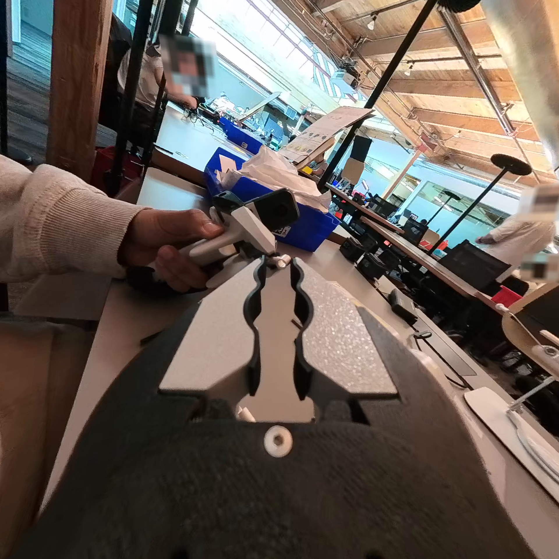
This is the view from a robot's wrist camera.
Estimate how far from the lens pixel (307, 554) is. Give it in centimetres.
3.7 centimetres
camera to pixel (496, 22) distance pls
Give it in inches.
77.5 inches
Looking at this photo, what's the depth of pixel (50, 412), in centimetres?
19.2 centimetres
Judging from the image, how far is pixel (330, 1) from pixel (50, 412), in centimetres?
646.3 centimetres
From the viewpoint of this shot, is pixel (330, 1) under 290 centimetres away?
nope
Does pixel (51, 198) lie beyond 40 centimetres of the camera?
nope
